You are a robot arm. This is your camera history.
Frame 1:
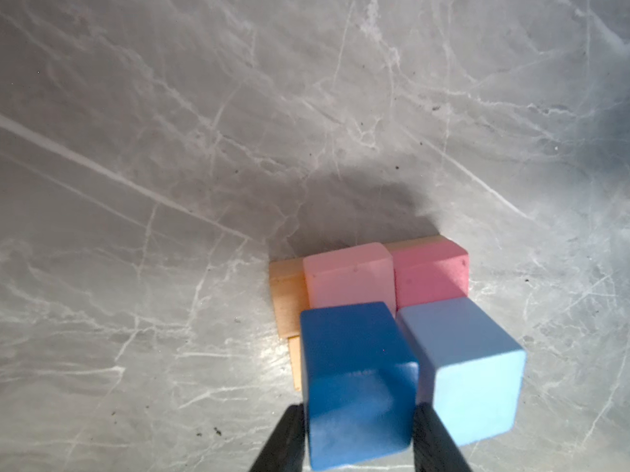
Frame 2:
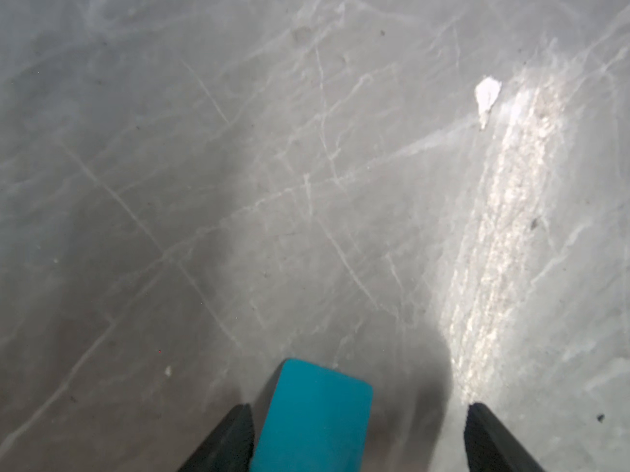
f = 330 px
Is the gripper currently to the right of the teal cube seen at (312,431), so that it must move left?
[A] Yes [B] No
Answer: [A] Yes
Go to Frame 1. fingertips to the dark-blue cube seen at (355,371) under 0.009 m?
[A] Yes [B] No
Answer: [B] No
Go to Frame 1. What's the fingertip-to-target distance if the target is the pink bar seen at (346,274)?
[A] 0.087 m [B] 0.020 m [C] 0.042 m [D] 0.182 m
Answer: [C] 0.042 m
